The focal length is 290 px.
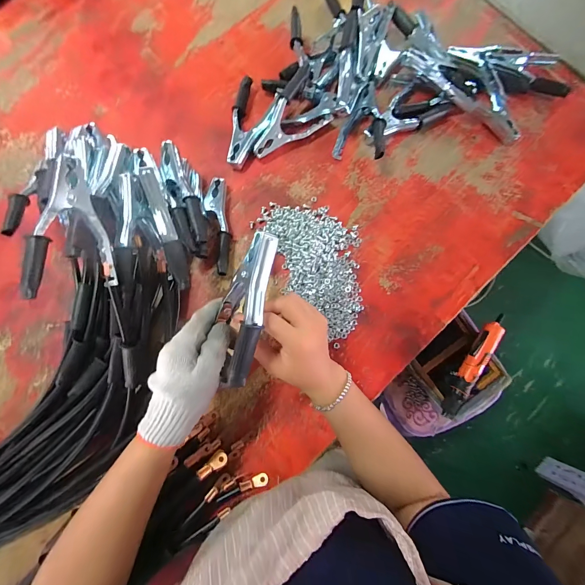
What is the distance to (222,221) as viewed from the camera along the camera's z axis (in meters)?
0.430

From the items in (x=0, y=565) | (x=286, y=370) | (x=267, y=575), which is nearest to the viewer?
(x=267, y=575)

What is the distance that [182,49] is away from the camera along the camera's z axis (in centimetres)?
51.2

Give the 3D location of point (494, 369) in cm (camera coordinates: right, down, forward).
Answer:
(46.3, 17.6, 67.5)

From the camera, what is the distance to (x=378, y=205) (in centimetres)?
46.5

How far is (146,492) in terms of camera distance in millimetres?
290

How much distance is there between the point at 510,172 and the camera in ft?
1.576

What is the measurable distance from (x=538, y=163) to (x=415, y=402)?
1.782 ft

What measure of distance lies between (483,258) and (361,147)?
0.845 feet

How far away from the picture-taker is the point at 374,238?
0.454 meters

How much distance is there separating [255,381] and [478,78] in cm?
60.8

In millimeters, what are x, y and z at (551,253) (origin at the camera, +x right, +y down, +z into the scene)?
(1153, -175, 1313)

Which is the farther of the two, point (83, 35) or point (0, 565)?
point (83, 35)

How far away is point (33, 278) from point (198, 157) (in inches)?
11.81

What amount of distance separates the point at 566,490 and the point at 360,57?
145.1 cm

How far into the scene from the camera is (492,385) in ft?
2.182

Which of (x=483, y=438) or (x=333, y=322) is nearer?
(x=333, y=322)

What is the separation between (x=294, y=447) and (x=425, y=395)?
1.473 feet

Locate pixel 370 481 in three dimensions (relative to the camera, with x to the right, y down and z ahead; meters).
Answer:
(0.092, 0.225, 0.351)

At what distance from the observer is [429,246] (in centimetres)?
45.2

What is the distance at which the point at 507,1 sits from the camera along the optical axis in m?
0.543

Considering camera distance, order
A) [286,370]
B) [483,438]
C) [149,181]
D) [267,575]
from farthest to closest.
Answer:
1. [483,438]
2. [149,181]
3. [286,370]
4. [267,575]

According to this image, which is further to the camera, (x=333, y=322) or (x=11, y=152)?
(x=11, y=152)
